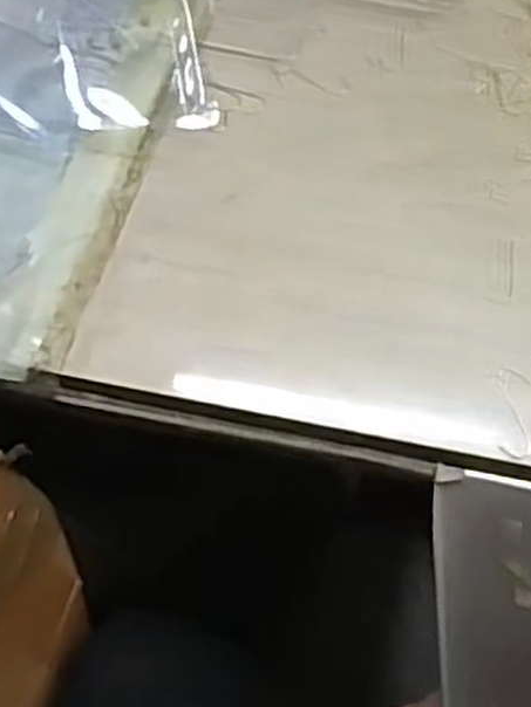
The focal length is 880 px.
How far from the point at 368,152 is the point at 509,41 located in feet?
0.380

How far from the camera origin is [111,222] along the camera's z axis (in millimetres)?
465

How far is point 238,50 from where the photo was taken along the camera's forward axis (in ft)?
1.660

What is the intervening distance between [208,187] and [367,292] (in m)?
0.103

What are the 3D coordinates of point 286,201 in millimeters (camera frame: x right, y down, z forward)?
(12, -80, 458)

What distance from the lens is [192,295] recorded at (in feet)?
1.448

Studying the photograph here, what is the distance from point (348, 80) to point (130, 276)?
16.7 cm

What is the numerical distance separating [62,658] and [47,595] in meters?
0.064

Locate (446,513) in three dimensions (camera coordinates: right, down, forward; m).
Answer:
(0.084, 0.073, 0.397)

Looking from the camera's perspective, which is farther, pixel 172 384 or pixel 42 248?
pixel 42 248

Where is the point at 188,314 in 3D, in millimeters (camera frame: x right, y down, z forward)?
(-36, -20, 437)

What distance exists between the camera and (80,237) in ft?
1.521

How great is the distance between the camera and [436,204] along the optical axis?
0.446m

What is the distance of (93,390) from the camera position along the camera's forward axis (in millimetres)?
434

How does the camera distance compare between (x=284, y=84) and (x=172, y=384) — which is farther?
(x=284, y=84)

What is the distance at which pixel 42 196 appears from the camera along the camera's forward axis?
47.9 centimetres

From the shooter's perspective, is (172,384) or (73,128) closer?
(172,384)

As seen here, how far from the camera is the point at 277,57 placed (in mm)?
502

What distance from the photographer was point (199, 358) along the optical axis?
0.427 meters

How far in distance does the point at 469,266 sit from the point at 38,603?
29.6cm

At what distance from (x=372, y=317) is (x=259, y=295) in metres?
0.057
